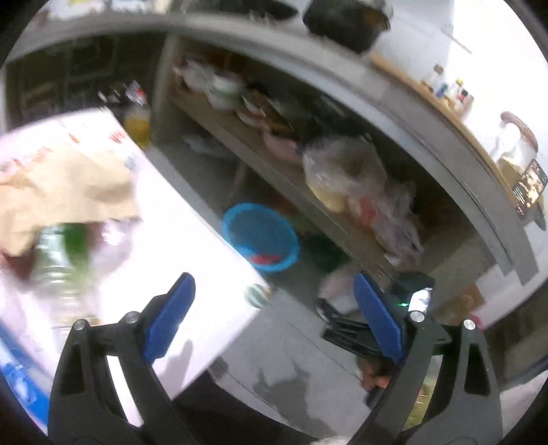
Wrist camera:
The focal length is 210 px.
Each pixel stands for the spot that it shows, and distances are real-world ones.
(1) Please estimate how far the spot at 184,299 lies from the spot at 198,355. Use a full sentence.
Solution: Going straight from the spot at 184,299 to the spot at 198,355 covers 5 inches.
(2) Estimate the camera's range to the spot at 257,281. Use a full sentence.
Solution: The spot at 257,281 appears at a camera distance of 10 inches.
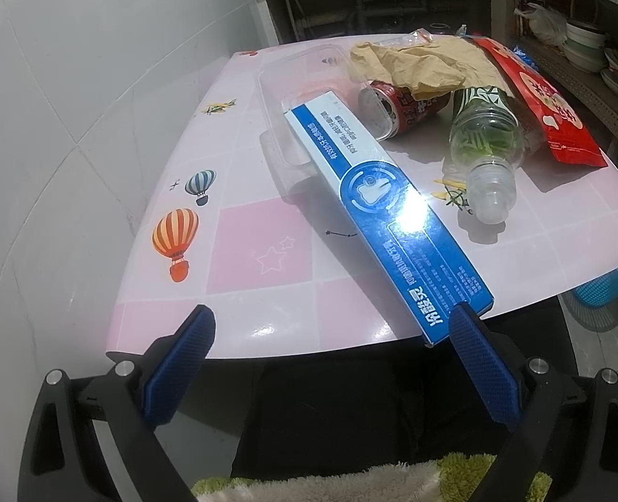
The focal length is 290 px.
(3) Please estimate how far the red snack bag located at 541,104 lies from the red can located at 397,108. Use a full sentence.
Solution: Going straight from the red snack bag located at 541,104 to the red can located at 397,108 covers 6 inches.
(4) Estimate the camera's range to the long blue box located at 379,204. Use a full sentence.
Solution: The long blue box located at 379,204 appears at a camera distance of 8 inches.
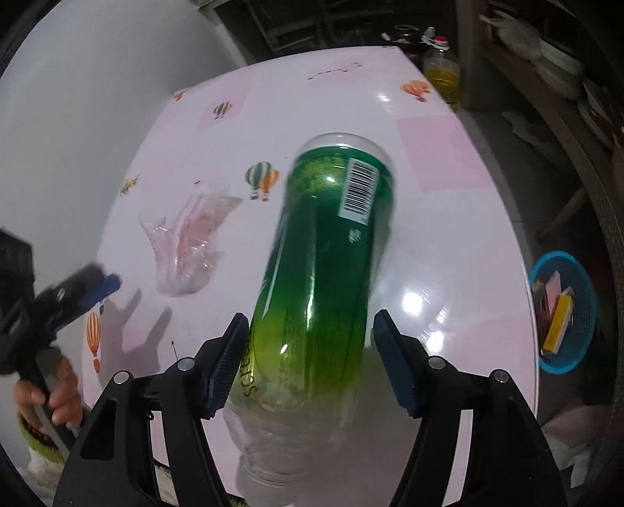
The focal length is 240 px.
(5) Please estimate how far the spot at 318,181 lies from the bottle located at 323,281. Use a full sentence.
Solution: Going straight from the spot at 318,181 to the bottle located at 323,281 covers 2 inches.
(6) Estimate the camera's range to the bottle located at 323,281. Use a full sentence.
Solution: The bottle located at 323,281 appears at a camera distance of 4 inches.
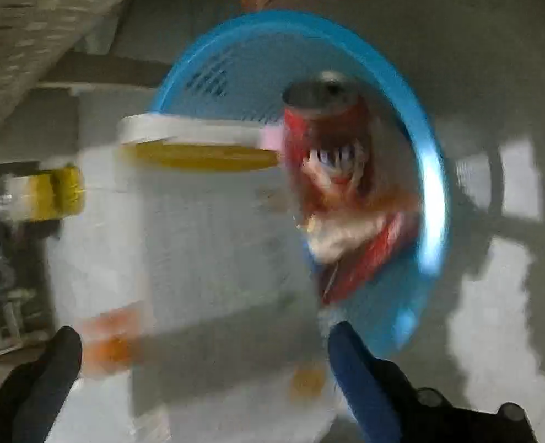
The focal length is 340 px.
(7) Please estimate how far the spot at 6,295 lies from the spot at 66,225. Use a full sentence.
Solution: Going straight from the spot at 6,295 to the spot at 66,225 covers 22 inches.
(8) Estimate the camera's range to the spot at 66,225. Use a full sentence.
Solution: The spot at 66,225 appears at a camera distance of 41 inches.
